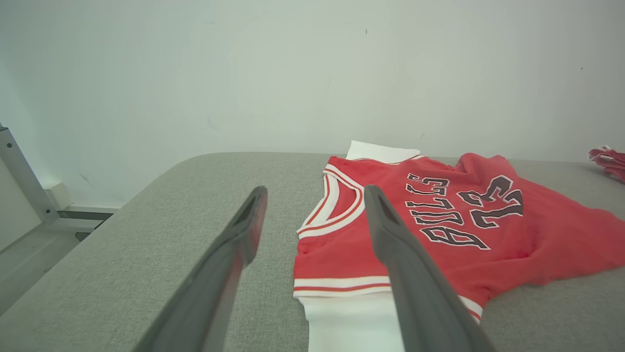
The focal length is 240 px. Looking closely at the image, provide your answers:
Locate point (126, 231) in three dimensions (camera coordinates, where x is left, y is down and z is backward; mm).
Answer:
(245, 59, -306)

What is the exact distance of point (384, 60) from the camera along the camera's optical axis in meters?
0.573

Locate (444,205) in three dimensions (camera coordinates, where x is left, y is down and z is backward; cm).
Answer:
(-18.0, 2.6, -32.2)

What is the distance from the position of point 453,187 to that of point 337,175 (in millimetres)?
179

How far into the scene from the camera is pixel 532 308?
0.683 ft

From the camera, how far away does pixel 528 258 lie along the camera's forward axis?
0.218 meters

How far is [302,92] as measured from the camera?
61.1 centimetres

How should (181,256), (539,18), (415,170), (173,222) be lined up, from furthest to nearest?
(539,18) → (415,170) → (173,222) → (181,256)

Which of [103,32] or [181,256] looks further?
[103,32]

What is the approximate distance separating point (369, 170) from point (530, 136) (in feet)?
1.932

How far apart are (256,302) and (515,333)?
22.7 cm

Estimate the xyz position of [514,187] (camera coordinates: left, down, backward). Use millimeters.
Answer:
(-263, 2, -302)

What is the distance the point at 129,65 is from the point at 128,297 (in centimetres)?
63.4

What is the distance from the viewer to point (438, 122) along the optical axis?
63.9cm

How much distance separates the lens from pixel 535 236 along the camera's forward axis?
0.252 m

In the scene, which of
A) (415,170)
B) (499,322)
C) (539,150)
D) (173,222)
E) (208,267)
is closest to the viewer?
(208,267)

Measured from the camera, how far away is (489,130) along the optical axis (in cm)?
64.5

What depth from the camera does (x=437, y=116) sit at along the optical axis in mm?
631

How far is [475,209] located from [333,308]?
0.236 meters

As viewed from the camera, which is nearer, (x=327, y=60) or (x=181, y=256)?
(x=181, y=256)

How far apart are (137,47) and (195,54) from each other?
14.8cm

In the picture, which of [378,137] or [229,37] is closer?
[229,37]

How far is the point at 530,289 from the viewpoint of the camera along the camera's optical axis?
0.223 metres
